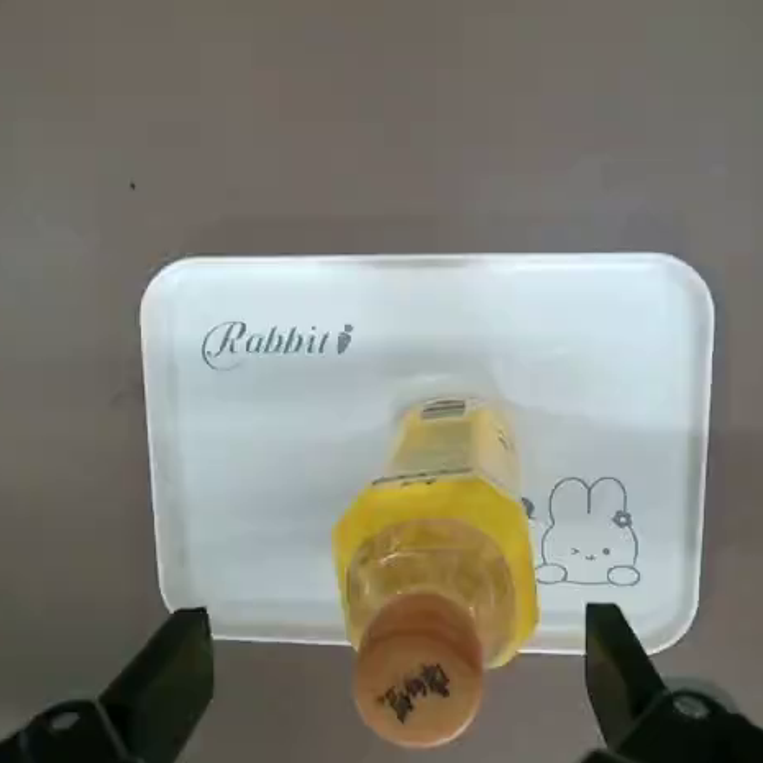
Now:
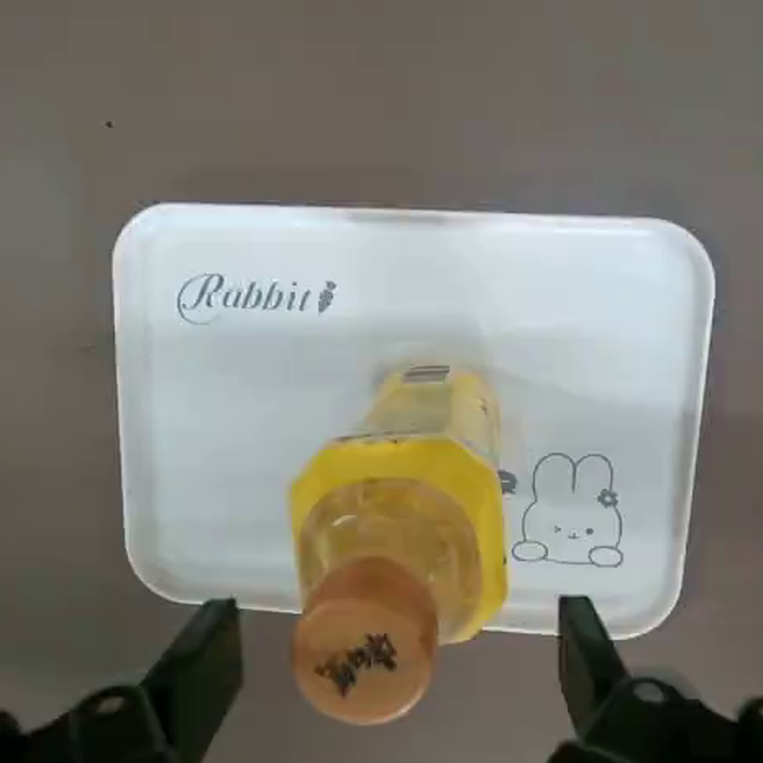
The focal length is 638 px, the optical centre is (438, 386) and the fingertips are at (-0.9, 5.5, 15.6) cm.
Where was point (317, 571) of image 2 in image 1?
[367, 608]
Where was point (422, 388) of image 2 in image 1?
[442, 424]
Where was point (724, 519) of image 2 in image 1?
[734, 533]
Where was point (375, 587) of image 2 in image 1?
[425, 621]
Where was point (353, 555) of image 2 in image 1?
[401, 592]
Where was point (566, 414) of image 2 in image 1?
[578, 440]
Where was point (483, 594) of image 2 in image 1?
[517, 620]
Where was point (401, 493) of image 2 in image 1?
[439, 531]
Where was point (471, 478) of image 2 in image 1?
[501, 513]
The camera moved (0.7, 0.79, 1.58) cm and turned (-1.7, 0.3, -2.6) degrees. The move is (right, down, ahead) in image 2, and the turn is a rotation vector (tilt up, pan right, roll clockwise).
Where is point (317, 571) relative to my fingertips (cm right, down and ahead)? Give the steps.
Same point in image 1: (367, 608)
Lens distortion: small
Corrected for the turn = (367, 608) rotated by (1.7, -0.3, 2.6) degrees = (355, 584)
Parallax in x = 355 − 317 = 38 px
Pixels from centre = 355 − 438 = -83 px
Depth = (focal length × move right − pixels from centre × move ahead) ÷ parallax = (638 × 0.7 − (-83) × 1.58) ÷ 38 = (446.6 − (-131.14)) ÷ 38 = 577.74 ÷ 38 = 15.2 cm
Right of the camera = (x − centre x) × depth ÷ focal length = (317 − 438) × 15.2 ÷ 638 = -2.9 cm
Down from the camera = (y − centre y) × depth ÷ focal length = (571 − 386) × 15.2 ÷ 638 = 4.4 cm
From the fingertips = (right, down, depth) − fingertips = (-2.9, 4.4, 15.2) − (-0.9, 5.5, 15.6) = (-2.0, -1.1, -0.4) cm
Between the fingers? maybe
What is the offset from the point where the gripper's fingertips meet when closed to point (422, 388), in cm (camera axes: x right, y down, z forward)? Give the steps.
Same point in image 1: (442, 424)
Lens distortion: small
Corrected for the turn = (442, 424) rotated by (1.7, -0.3, 2.6) degrees = (437, 405)
Parallax in y = 405 − 388 = 17 px
Pixels from centre = 405 − 386 = 19 px
Depth = (focal length × move down − pixels from centre × move ahead) ÷ parallax = (638 × 0.79 − 19 × 1.58) ÷ 17 = (504.02 − 30.02) ÷ 17 = 474 ÷ 17 = 27.9 cm
Right of the camera = (x − centre x) × depth ÷ focal length = (422 − 438) × 27.9 ÷ 638 = -0.7 cm
Down from the camera = (y − centre y) × depth ÷ focal length = (388 − 386) × 27.9 ÷ 638 = 0.1 cm
From the fingertips = (right, down, depth) − fingertips = (-0.7, 0.1, 27.9) − (-0.9, 5.5, 15.6) = (0.2, -5.4, 12.3) cm
Between the fingers? no
